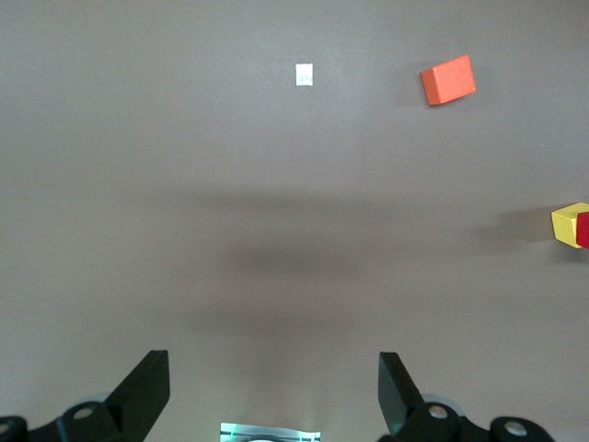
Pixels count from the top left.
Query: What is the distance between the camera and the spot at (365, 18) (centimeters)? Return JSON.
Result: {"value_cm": 49.8}
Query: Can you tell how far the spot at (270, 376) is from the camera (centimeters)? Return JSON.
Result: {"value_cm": 66.2}
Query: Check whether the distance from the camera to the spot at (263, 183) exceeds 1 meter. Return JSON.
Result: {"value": false}
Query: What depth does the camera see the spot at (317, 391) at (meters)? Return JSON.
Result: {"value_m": 0.671}
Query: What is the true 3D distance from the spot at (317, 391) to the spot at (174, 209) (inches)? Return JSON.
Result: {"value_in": 16.7}
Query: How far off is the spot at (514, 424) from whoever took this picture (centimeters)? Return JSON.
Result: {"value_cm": 9.5}
